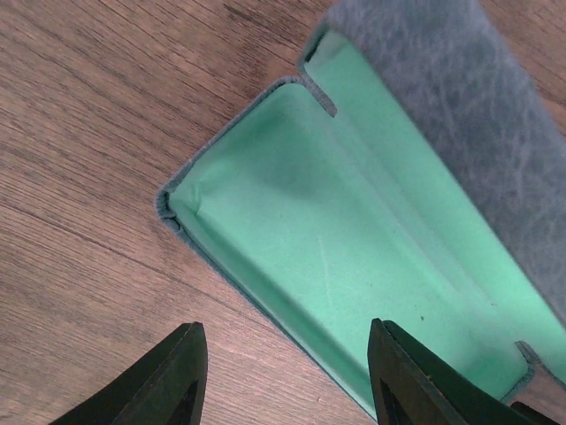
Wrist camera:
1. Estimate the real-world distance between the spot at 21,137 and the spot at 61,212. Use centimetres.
2.9 centimetres.
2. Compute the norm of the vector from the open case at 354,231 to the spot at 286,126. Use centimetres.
4.9 centimetres.
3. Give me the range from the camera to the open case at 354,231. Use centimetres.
14.0 centimetres.
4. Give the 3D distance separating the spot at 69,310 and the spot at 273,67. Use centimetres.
12.1 centimetres.
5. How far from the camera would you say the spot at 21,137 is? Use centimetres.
12.0 centimetres.
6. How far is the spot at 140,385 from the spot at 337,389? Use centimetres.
11.7 centimetres.
